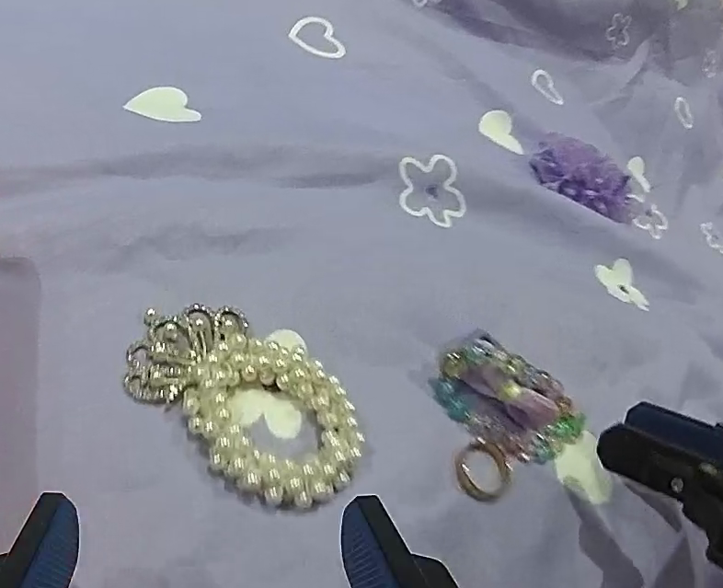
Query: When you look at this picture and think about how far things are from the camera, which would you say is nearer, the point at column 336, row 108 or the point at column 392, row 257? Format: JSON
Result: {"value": "point at column 392, row 257"}
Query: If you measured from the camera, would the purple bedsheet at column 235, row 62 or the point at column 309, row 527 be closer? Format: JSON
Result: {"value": "point at column 309, row 527"}
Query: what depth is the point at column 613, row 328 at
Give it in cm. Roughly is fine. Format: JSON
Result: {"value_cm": 30}
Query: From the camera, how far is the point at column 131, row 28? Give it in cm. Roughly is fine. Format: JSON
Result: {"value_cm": 28}
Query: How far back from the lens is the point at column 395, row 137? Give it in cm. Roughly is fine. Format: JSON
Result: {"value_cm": 32}
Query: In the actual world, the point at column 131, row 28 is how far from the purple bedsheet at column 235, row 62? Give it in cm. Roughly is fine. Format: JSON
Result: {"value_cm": 6}
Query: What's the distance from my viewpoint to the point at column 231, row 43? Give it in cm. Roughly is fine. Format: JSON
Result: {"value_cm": 31}
